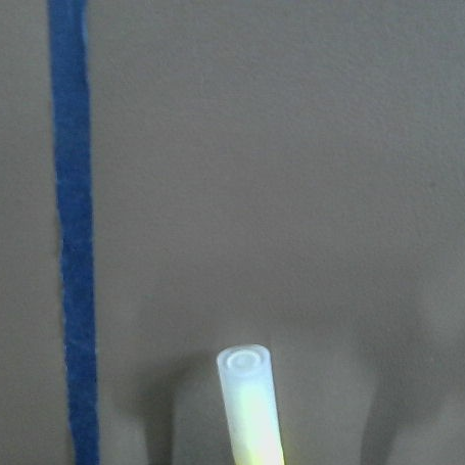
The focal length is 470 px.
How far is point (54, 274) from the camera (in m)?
0.139
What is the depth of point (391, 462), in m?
0.156
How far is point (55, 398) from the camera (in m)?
0.153
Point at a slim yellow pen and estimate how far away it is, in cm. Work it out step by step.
Pixel: (244, 365)
Edge pixels: (228, 422), (277, 415)
Span in the image = √((277 - 228)² + (422 - 415)²) = 49 px
Physical span ≈ 1.5 cm
Distance = focal length × physical span / span in the image = 470 × 1.5 / 49 = 14.4 cm
